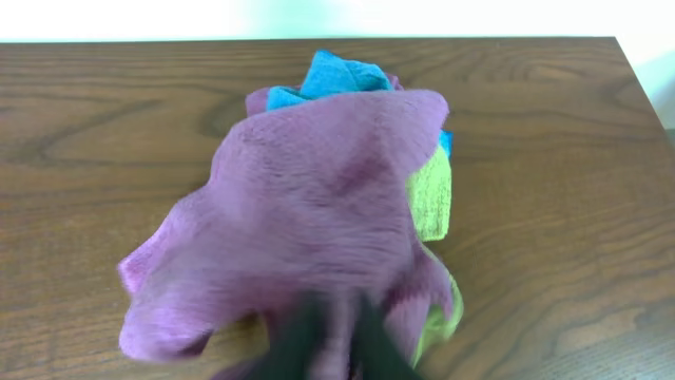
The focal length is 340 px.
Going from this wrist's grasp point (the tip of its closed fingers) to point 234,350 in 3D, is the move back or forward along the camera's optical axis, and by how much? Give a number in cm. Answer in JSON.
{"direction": "forward", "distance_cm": 15.7}

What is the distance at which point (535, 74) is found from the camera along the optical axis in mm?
408

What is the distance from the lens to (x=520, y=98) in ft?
1.280

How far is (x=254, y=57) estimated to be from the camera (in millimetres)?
333

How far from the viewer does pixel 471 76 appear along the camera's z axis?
0.385 m

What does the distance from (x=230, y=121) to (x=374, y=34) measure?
189 mm

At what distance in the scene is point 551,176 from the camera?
0.364 metres

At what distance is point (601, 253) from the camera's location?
34.8 cm

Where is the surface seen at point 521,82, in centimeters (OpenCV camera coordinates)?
(21.9, -12.4, 39.8)

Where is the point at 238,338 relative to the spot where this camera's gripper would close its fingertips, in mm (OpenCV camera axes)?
(-71, 77, 160)

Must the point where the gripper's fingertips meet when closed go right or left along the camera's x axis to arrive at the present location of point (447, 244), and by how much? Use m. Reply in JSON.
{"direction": "right", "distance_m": 0.104}

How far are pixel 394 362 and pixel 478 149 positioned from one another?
0.336 metres

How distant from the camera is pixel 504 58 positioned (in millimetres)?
405

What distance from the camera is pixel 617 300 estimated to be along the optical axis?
0.334 m

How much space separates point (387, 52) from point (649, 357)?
393mm

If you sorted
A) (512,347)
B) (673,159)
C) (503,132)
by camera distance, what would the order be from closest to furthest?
(512,347), (503,132), (673,159)

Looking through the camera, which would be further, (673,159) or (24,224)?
(673,159)

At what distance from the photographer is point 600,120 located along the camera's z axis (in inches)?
16.01

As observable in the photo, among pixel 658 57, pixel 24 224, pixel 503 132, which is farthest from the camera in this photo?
pixel 658 57

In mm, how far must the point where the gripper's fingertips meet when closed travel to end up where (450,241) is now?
246

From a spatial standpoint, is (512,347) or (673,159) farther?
(673,159)

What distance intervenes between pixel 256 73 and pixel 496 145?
0.842 ft

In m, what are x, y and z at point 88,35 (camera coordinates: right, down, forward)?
(-0.223, -0.139, 0.307)

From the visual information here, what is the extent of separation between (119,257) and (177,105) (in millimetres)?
136

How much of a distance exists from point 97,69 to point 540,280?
1.468 feet

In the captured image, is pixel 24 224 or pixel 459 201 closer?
pixel 24 224

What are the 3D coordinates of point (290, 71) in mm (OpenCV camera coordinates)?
(-43, -115, 337)
